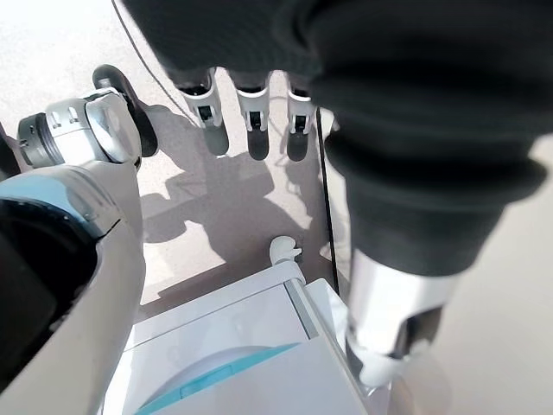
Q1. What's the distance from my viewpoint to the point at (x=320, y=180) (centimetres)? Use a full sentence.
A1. In camera coordinates, the point at (x=320, y=180) has a depth of 86.5 cm.

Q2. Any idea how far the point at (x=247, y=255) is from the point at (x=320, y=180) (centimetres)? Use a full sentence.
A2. A straight line from the point at (x=247, y=255) to the point at (x=320, y=180) would be 35.2 cm long.

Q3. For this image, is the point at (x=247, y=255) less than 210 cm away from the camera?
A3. yep

